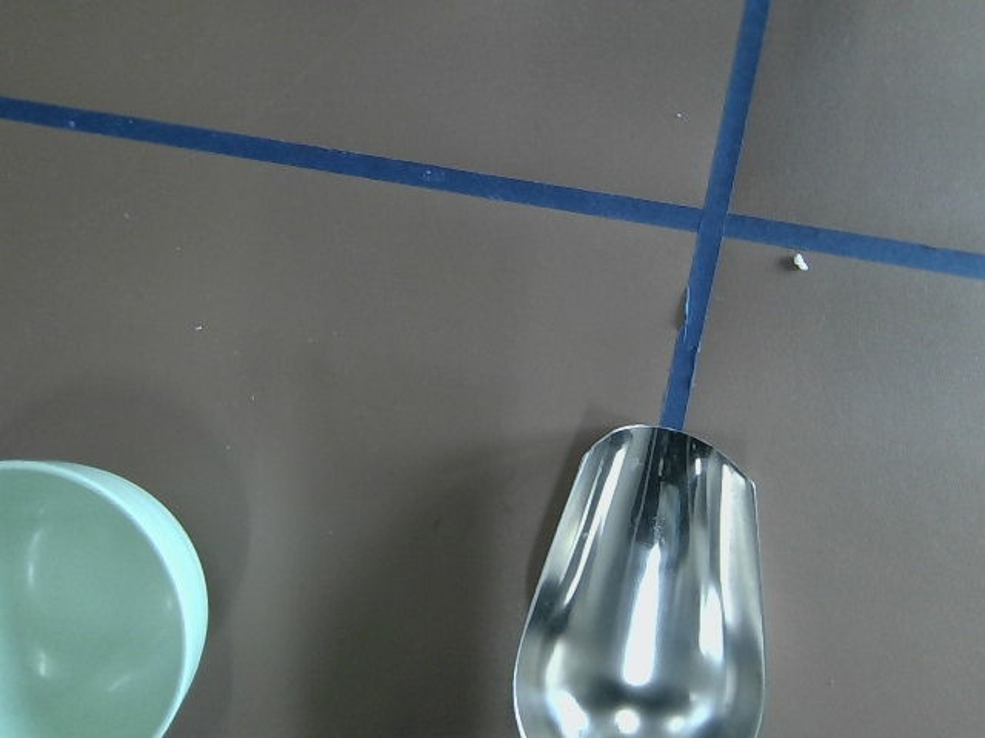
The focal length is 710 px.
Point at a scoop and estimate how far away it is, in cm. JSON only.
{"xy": [641, 644], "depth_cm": 28.5}
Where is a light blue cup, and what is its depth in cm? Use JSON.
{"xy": [103, 603], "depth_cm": 32.4}
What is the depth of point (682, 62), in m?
0.299
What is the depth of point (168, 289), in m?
0.323
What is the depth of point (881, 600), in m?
0.307
